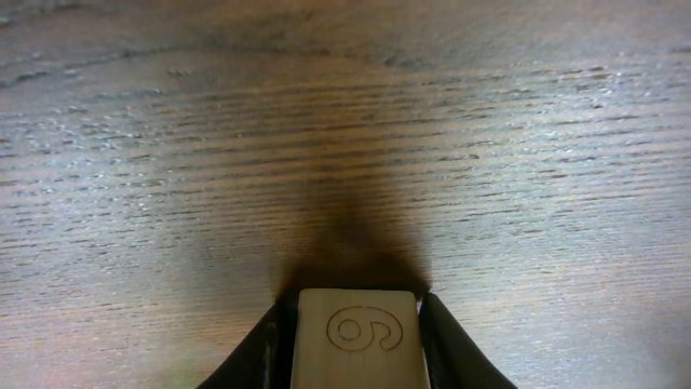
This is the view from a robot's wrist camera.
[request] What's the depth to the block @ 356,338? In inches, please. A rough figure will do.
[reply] about 3 in
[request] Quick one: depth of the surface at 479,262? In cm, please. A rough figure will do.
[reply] about 9 cm
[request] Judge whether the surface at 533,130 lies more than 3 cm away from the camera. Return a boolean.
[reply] true
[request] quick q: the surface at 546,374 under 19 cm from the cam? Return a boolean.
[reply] true
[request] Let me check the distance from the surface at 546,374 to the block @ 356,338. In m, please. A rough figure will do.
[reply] about 0.11 m
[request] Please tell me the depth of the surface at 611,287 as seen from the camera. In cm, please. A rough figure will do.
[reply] about 10 cm
